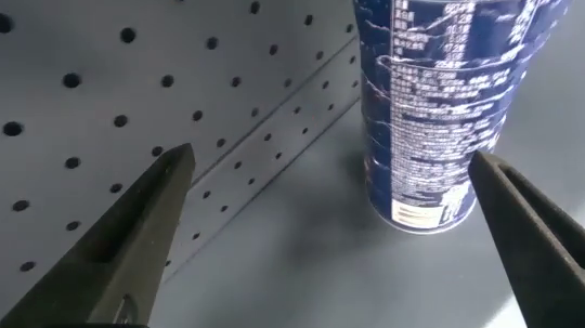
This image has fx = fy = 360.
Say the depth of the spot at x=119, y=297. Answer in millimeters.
77 millimeters.
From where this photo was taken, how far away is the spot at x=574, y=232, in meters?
0.09 meters.
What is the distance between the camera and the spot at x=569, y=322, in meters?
0.07 meters.
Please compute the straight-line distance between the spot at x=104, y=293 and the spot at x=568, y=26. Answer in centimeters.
34 centimeters.
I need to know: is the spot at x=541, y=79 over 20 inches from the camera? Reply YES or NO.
NO.
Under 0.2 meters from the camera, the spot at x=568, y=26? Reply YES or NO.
NO.
